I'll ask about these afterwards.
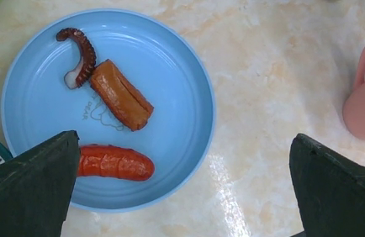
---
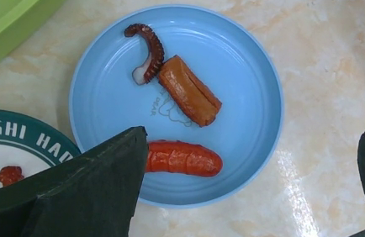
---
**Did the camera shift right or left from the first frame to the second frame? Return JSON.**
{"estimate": "left"}

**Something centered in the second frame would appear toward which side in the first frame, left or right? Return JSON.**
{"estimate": "left"}

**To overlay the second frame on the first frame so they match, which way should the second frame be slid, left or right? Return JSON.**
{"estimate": "left"}

